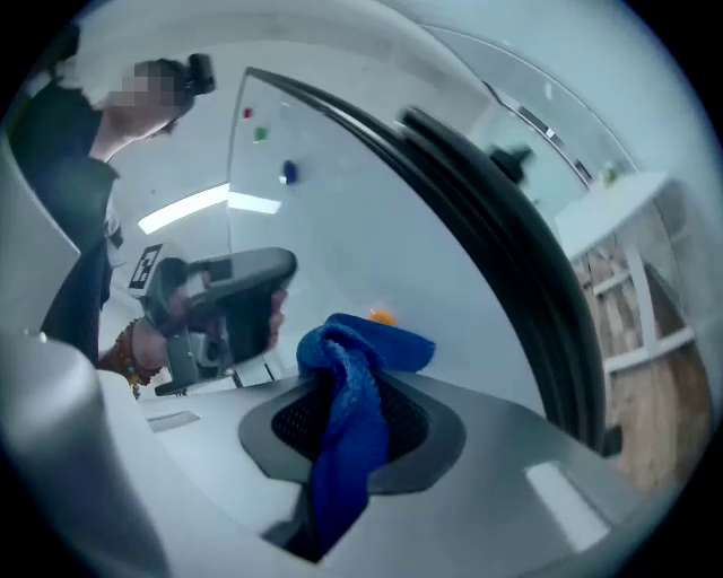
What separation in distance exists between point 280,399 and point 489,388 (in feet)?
0.432

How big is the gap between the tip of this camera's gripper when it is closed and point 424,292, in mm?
73

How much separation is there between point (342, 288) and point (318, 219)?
0.075 metres

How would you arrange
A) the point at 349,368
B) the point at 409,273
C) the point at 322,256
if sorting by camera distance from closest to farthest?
the point at 349,368 → the point at 409,273 → the point at 322,256

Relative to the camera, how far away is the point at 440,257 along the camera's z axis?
0.097 m

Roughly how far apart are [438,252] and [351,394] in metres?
0.093

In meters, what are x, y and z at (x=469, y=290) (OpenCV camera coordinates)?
(0.066, 0.001, 0.090)

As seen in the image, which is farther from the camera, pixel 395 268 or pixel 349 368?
pixel 395 268

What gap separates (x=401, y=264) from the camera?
0.382ft

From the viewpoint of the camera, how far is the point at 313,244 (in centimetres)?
18.1

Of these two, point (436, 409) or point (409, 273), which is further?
point (409, 273)

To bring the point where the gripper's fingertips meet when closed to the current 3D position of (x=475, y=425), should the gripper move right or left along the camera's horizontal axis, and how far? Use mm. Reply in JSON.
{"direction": "right", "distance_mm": 51}

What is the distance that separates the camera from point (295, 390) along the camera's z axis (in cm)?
6.9

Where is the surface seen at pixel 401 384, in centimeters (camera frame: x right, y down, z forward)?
(2.2, 4.6, 7.5)

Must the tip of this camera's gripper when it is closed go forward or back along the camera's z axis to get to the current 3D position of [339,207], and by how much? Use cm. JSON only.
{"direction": "forward", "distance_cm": 3.4}

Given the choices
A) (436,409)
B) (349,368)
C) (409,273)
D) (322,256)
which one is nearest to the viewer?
(436,409)

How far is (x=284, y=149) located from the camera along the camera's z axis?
0.170 metres

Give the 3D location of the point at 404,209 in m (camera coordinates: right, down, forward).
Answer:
(0.032, -0.053, 0.103)

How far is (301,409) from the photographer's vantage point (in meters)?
0.065

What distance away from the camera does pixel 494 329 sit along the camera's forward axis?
0.276 ft

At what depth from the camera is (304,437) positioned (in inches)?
2.62

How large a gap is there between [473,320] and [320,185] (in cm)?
17.0

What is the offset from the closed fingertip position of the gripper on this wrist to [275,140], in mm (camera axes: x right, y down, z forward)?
(-108, -263, 73)

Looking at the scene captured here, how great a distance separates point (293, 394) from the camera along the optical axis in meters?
0.066

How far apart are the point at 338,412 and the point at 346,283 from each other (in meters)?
0.110
